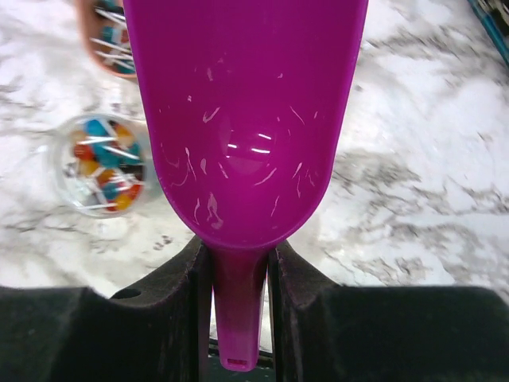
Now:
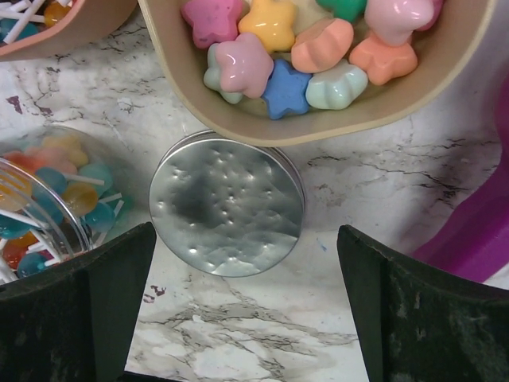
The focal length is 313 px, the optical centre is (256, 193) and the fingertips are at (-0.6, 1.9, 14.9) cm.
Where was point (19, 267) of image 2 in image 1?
[103, 186]
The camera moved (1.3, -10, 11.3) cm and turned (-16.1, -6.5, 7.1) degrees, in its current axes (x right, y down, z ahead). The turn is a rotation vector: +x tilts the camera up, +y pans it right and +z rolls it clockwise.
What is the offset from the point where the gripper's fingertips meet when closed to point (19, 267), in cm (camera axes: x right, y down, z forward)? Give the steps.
In image 1: (103, 186)
Lens distortion: small
Corrected for the turn = (103, 186) rotated by (16.1, 6.5, -7.1) degrees = (135, 115)
Parallax in y = 115 - 267 = -152 px
Pixels from centre = 115 - 193 = -78 px
Depth = (focal length * move down - pixels from centre * move ahead) / parallax = (313 * (-10) - (-78) * 11.3) / (-152) = (-3130 - (-881.4)) / (-152) = -2248.6 / (-152) = 14.8 cm
Right of the camera ~ -11.4 cm
Down from the camera ~ 3.5 cm
Offset = (right, down, depth) - fingertips = (-11.4, 3.5, 14.8) - (-0.6, 1.9, 14.9) = (-10.8, 1.6, -0.1) cm
Would closing now pinch that exact spot? no
